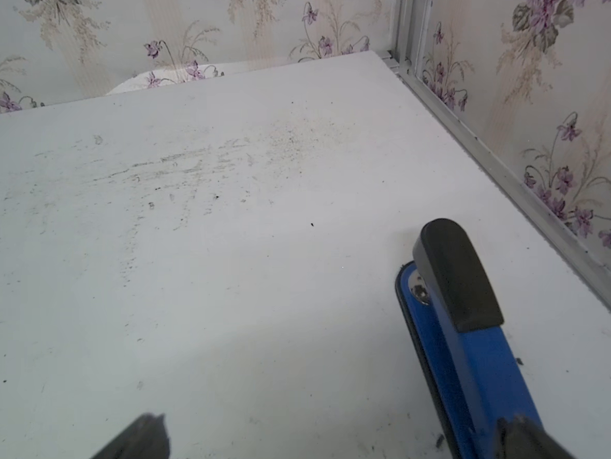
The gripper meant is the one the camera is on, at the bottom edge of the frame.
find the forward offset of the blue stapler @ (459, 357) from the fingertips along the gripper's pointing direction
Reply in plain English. About 7.4 cm, forward only.
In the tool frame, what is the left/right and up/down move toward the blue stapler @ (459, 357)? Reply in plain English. You'd move 6.9 cm right and 4.5 cm down.
